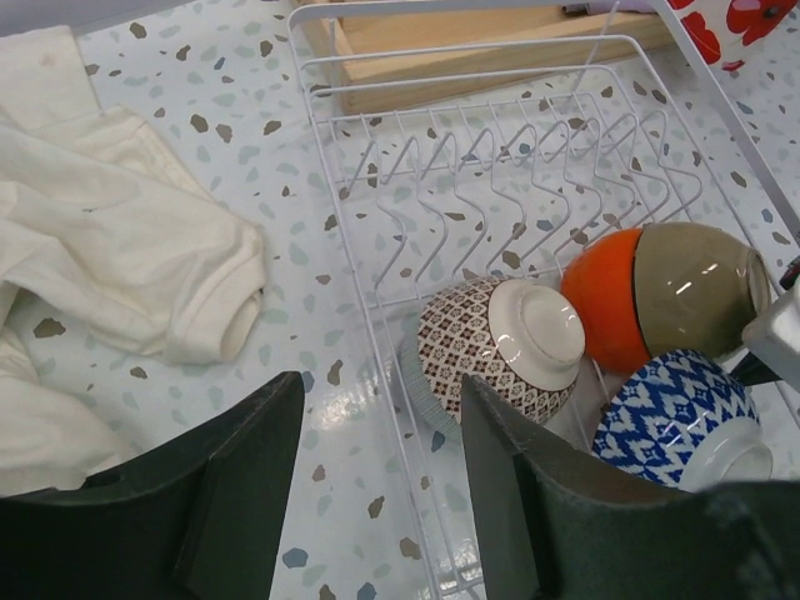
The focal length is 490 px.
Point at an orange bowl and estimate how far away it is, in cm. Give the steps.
Location: (598, 280)
Opposite edges: (600, 241), (608, 369)
Apparent size = sqrt((608 - 600)^2 + (369 - 241)^2) = 128 px
Physical size ≈ 9.6 cm
Depth = focal length * physical size / apparent size = 490 * 9.6 / 128 = 36.8 cm
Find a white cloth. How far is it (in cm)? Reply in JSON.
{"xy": [113, 234], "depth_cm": 33.0}
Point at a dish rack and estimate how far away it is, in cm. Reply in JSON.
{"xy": [498, 181], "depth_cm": 44.3}
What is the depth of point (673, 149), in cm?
49.2
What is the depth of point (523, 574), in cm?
7.5
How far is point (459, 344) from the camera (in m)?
0.288
